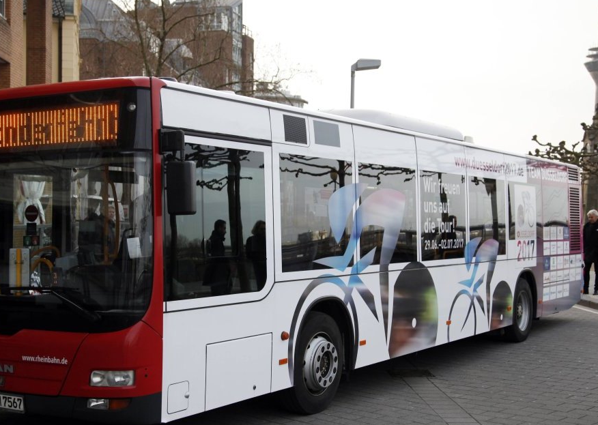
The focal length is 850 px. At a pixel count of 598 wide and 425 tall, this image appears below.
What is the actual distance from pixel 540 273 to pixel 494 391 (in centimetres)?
493

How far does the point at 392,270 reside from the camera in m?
9.17

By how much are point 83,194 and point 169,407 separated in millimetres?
1662

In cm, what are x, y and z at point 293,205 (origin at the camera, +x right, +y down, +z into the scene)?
(-5, -6, 763)

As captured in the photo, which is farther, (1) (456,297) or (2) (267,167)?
(1) (456,297)

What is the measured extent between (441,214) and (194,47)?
2552cm

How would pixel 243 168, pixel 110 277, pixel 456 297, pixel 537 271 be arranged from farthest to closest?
1. pixel 537 271
2. pixel 456 297
3. pixel 243 168
4. pixel 110 277

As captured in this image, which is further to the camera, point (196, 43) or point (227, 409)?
point (196, 43)

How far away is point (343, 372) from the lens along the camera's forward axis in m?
8.45

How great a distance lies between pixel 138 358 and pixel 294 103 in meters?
27.9

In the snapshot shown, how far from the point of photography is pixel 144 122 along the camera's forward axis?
604cm

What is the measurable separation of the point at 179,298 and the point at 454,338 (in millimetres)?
5288

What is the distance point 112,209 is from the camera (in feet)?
19.6

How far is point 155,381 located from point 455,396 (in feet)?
13.1

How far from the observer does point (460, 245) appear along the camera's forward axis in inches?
427

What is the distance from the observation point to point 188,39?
3375cm

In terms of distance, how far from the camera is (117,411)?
5.91 meters

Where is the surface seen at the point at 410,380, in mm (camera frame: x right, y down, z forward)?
(1283, 1939, 9789)

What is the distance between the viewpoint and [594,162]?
4739 centimetres

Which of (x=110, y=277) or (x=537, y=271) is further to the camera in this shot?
(x=537, y=271)

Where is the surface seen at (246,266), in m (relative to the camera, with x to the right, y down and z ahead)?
(-0.43, 0.44, 6.95)

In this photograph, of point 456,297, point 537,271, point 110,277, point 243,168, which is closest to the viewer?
point 110,277

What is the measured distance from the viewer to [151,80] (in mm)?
6143
